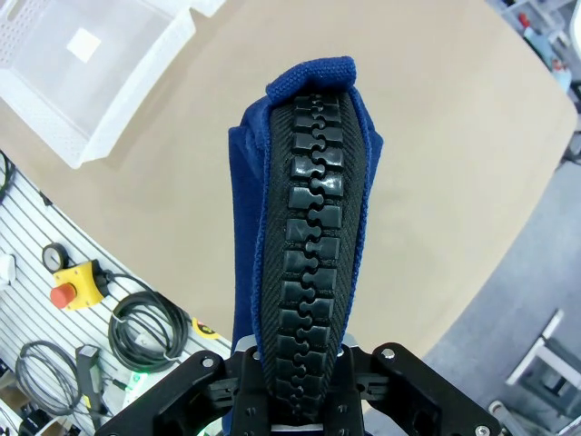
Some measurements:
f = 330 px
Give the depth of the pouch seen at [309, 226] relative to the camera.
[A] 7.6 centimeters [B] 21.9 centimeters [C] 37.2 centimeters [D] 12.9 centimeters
A
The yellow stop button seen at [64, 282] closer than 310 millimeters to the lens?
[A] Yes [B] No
B
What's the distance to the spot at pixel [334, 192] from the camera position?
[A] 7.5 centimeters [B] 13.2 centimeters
A
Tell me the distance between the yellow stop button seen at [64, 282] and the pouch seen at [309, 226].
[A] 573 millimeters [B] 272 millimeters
A
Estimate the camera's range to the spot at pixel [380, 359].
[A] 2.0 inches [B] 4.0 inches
B
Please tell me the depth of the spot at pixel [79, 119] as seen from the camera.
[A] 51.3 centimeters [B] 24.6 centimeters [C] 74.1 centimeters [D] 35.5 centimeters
D
